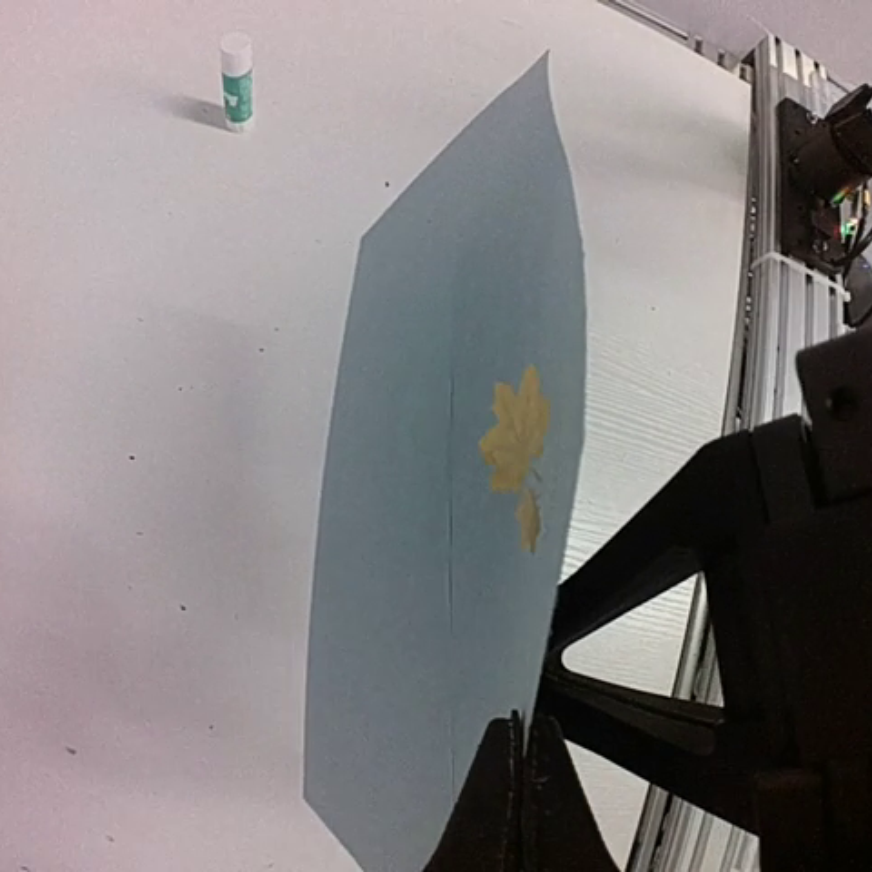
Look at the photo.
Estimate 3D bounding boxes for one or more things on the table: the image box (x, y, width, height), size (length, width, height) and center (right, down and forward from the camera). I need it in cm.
- white green glue stick: [220, 33, 33, 100]; [2.1, 1.8, 8.0]; [-13.6, -22.5, 35.1] cm

